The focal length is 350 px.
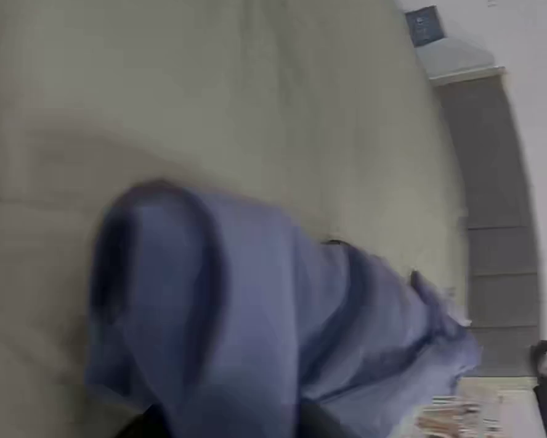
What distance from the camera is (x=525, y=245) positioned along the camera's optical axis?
953mm

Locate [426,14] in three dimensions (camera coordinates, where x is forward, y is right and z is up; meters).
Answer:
(1.039, 0.557, 0.723)

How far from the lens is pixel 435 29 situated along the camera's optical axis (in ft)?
3.60

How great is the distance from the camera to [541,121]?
3.299 ft

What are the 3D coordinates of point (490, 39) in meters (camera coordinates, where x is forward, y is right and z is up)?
(1.095, 0.864, 0.699)

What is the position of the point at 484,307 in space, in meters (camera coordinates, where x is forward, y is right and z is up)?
(0.994, 0.695, -0.281)

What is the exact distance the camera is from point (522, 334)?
0.91 meters

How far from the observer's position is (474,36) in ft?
3.62

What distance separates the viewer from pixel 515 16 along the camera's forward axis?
0.95m

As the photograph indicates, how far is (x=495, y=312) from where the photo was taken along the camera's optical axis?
0.97m

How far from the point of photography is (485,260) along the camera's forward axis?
1015mm

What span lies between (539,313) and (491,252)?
26.4 cm

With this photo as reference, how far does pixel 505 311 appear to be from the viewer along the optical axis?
95.3cm
